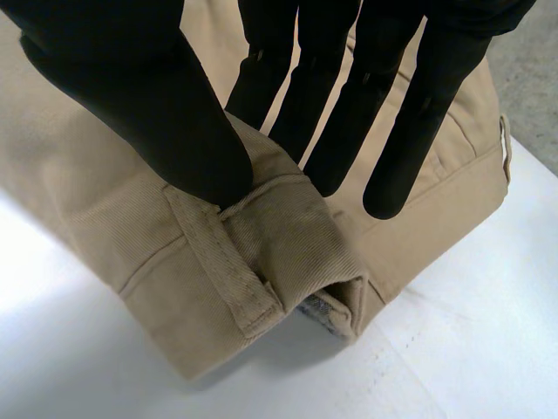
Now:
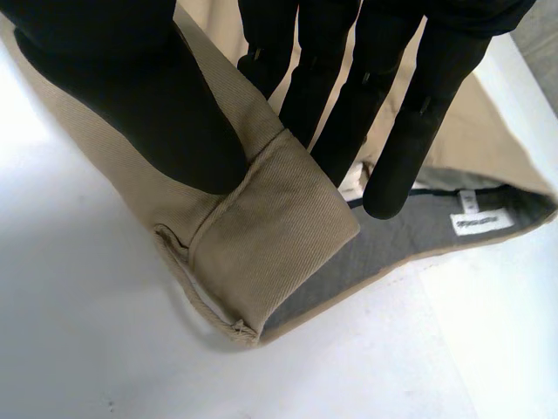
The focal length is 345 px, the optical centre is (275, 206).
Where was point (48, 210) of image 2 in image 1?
out of view
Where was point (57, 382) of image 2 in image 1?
out of view
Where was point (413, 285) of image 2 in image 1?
[399, 376]
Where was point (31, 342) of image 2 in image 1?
out of view
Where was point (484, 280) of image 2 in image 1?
[477, 329]
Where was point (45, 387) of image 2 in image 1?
out of view
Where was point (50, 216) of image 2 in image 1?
out of view
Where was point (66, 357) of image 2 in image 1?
out of view
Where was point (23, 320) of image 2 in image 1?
out of view
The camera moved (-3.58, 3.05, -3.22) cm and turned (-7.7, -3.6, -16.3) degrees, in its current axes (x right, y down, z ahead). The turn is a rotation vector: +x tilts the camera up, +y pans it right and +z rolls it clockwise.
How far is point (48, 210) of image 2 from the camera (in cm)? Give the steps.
Same point in image 1: out of view, so can't triangulate
Estimated depth ≈ 12.8 cm
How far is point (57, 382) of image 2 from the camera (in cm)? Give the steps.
Same point in image 1: out of view, so can't triangulate
Estimated depth ≈ 11.6 cm
